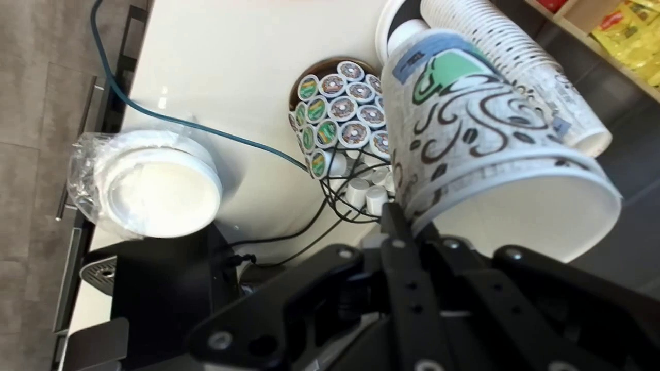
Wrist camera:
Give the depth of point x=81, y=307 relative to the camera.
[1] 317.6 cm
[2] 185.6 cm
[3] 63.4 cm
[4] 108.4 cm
[4] 108.4 cm

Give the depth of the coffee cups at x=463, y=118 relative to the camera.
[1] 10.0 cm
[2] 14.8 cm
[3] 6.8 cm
[2] 14.8 cm

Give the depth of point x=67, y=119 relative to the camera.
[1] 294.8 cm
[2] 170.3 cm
[2] 170.3 cm

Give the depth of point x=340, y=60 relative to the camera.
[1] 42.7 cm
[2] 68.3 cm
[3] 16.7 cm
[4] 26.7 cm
[2] 68.3 cm

